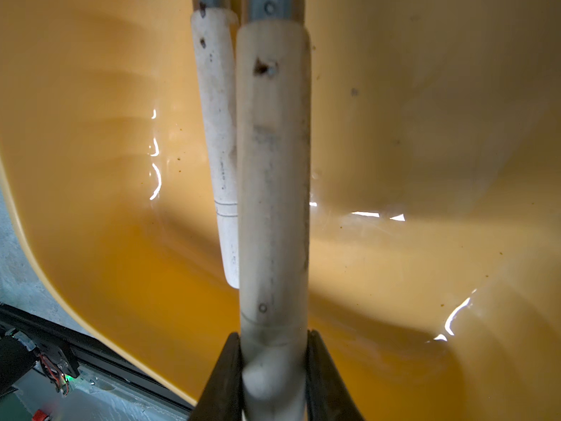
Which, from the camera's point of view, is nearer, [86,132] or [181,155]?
[86,132]

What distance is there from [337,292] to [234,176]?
93 millimetres

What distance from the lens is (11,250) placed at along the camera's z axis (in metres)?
0.292

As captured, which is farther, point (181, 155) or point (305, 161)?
point (181, 155)

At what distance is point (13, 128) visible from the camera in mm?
92

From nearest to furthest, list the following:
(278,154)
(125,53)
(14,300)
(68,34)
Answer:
(278,154) → (68,34) → (125,53) → (14,300)

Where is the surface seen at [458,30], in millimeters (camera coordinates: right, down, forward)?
(64, -61, 88)

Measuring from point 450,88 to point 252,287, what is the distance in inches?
4.02

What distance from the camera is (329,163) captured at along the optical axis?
0.396ft

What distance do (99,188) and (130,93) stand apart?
5.3 centimetres

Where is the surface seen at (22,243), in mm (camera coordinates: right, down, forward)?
(-126, 15, 113)

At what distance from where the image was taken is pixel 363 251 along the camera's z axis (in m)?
0.135

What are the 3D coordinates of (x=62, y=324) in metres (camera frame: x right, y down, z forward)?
(-0.308, 0.150, 0.328)

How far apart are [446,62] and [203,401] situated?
0.131 metres

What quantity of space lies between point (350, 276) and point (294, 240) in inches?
3.61

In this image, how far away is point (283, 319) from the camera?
0.068m

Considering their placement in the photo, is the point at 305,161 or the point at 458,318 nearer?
the point at 305,161

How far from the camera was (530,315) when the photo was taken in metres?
0.112

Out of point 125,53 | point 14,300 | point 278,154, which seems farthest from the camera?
point 14,300

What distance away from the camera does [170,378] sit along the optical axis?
123 mm

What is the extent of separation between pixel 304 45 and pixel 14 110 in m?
0.115

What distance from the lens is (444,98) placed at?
0.097 metres

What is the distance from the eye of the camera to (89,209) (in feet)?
0.434
